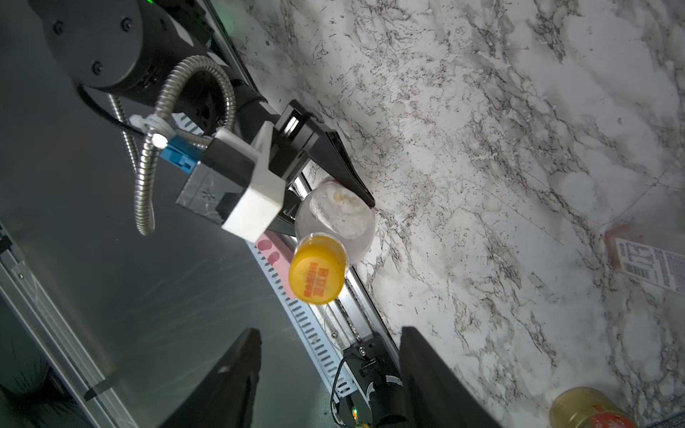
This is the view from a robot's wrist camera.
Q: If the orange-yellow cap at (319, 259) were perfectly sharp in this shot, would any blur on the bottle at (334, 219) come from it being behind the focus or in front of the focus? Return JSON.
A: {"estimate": "behind the focus"}
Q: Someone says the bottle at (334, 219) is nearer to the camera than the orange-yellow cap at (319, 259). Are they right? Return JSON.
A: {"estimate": "no"}
